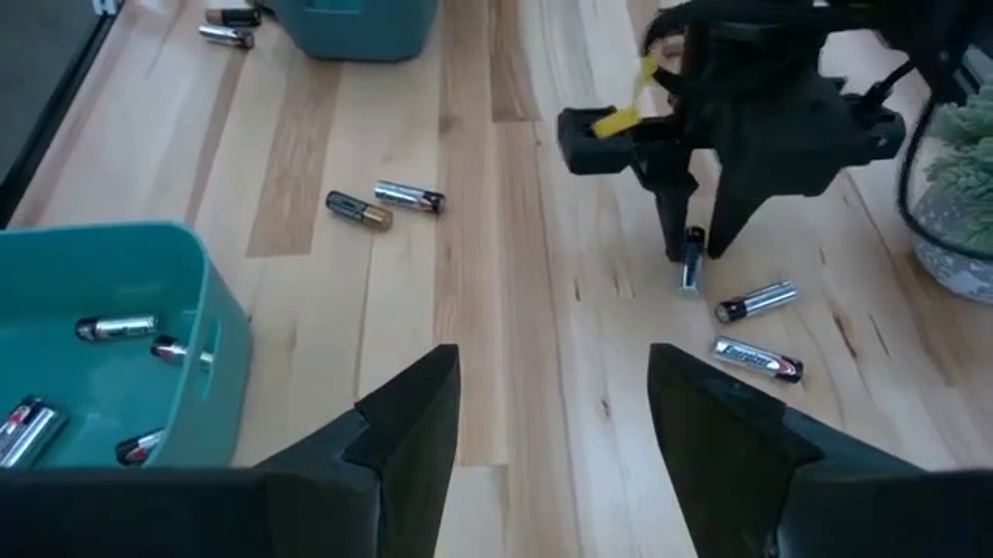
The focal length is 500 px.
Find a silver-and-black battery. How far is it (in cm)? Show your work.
Pixel: (132, 326)
Endpoints: (75, 330), (157, 325)
Size in the image = sqrt((157 - 75)**2 + (330 - 325)**2) = 82 px
True size ~ 5.0 cm
Distance = focal length * true size / size in the image = 500 * 5.0 / 82 = 30.5 cm
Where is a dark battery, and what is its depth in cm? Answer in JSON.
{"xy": [343, 203], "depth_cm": 35.3}
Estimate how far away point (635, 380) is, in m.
0.30
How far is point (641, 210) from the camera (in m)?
0.36
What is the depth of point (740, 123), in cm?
22.9
